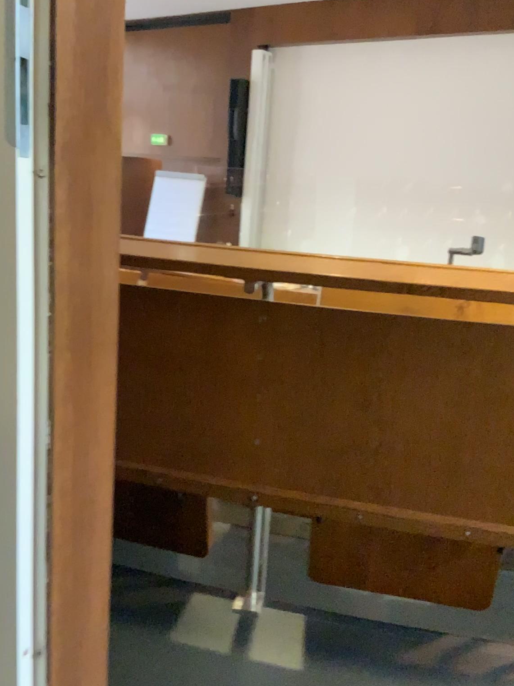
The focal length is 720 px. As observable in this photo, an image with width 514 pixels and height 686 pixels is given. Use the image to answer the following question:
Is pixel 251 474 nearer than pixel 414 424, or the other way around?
pixel 414 424

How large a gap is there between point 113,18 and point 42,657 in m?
0.53

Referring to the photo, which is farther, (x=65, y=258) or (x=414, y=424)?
(x=414, y=424)

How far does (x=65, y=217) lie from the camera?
540mm

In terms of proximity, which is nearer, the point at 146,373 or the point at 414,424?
the point at 414,424

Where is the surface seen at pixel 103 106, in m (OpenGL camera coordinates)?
(-0.12, 0.18, -0.56)

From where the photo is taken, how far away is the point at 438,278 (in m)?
1.20

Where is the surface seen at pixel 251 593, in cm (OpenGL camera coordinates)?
(-1, -56, -162)

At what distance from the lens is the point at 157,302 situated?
4.82 ft

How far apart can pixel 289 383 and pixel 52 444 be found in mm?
911

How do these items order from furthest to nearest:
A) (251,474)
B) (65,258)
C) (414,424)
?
(251,474) → (414,424) → (65,258)

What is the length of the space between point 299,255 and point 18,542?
2.84 ft

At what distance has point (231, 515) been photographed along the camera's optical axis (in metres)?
1.94

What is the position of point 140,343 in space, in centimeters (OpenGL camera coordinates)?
(-25, 0, -151)

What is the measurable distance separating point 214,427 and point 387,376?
0.38 metres

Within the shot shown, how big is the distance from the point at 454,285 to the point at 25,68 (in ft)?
2.85

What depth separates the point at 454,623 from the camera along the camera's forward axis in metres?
1.99

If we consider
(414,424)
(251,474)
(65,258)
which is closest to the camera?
(65,258)

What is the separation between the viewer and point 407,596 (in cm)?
169

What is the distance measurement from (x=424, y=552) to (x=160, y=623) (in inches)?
23.3

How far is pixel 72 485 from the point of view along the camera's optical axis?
2.00 ft

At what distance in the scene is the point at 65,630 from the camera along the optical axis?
63 centimetres

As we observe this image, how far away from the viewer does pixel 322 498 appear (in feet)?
4.91
